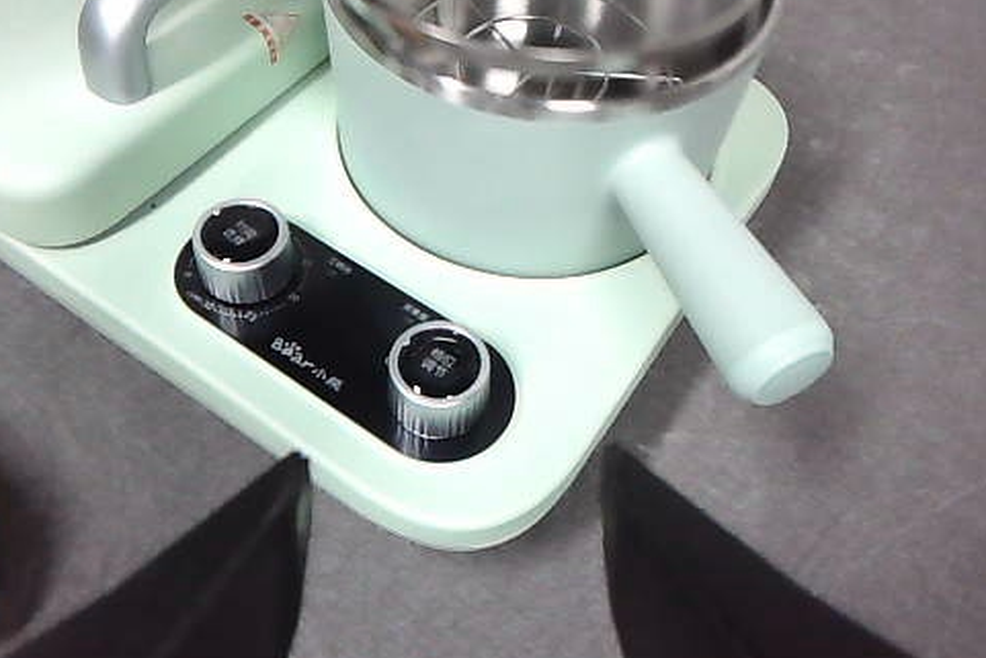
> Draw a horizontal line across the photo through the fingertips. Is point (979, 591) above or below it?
below
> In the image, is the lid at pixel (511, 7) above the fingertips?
yes
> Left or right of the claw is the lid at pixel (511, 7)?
right
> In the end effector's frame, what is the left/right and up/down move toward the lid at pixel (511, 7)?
2.3 centimetres right and 3.2 centimetres up
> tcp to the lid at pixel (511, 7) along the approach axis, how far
27.7 centimetres
